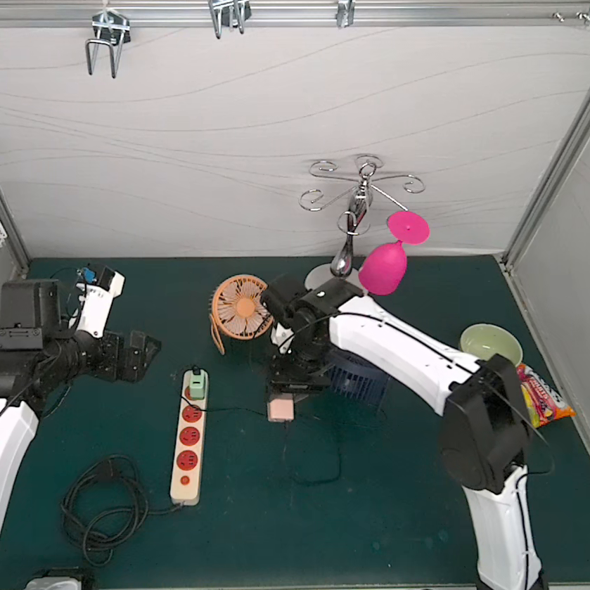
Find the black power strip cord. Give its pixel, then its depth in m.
(122, 507), 0.840 m
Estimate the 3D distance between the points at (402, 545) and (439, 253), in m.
0.696
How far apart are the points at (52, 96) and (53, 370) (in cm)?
63.1
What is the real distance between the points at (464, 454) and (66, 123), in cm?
89.8
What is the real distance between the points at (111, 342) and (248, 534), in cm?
41.4
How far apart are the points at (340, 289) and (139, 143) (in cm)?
58.1
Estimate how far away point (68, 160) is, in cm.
105.2
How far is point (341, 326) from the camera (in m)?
0.646
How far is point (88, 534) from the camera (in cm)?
80.9
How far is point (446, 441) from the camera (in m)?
0.552
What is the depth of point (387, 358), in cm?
60.3
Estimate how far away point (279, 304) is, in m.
0.758
